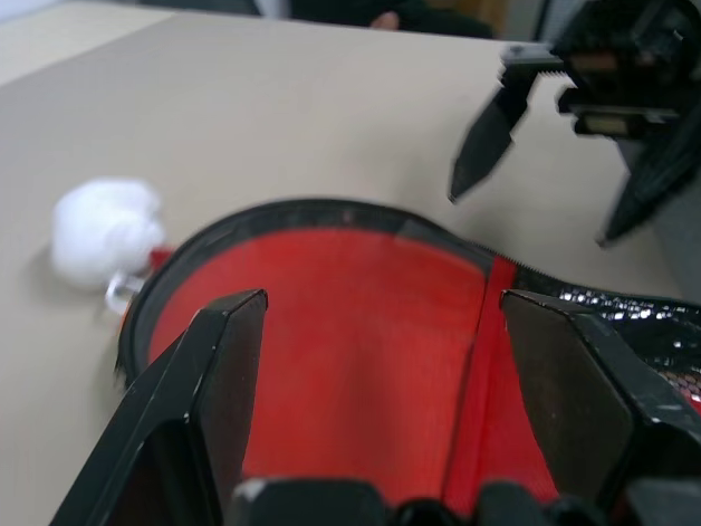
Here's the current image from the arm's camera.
**Question:** How far does the camera sit from the spot at (536, 367)? Give it in centimeters.
**Answer:** ~8.6 centimeters

**Question:** How far does the camera sit from the spot at (382, 328)? Give it in centimeters.
**Answer:** ~20.7 centimeters

**Question:** Which of these two is further from the camera: the spot at (647, 44), the spot at (204, 275)?
**Answer:** the spot at (204, 275)

**Question:** Which is farther away in this picture, the spot at (410, 485) or the spot at (205, 246)?
**Answer:** the spot at (205, 246)

**Question:** What is the distance between the camera and the spot at (674, 44)? Give it in centimeters.
**Answer:** ~16.2 centimeters

**Question:** How much is the distance from the spot at (536, 367) to the spot at (674, 44)? Give it in centimeters.
**Answer:** ~15.2 centimeters

